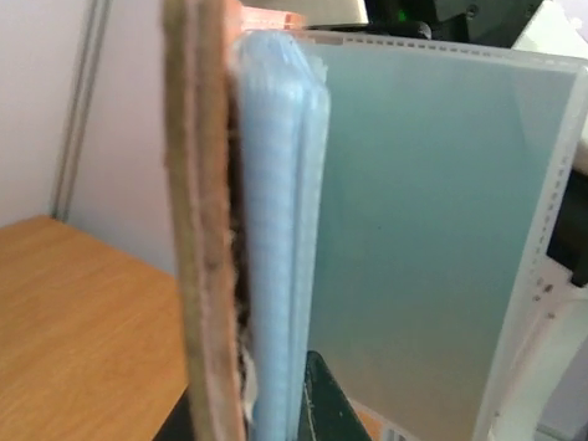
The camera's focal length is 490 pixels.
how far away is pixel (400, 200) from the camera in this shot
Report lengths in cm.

15.4 cm

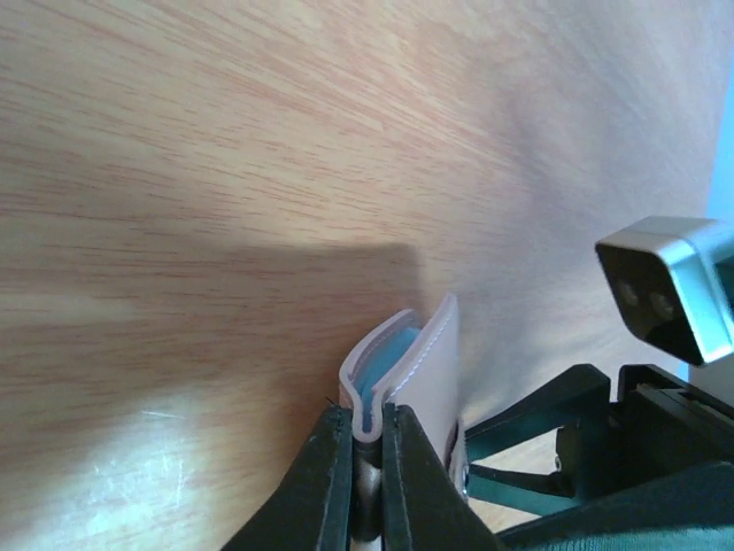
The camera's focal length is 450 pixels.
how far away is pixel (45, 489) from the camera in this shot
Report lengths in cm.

8.4 cm

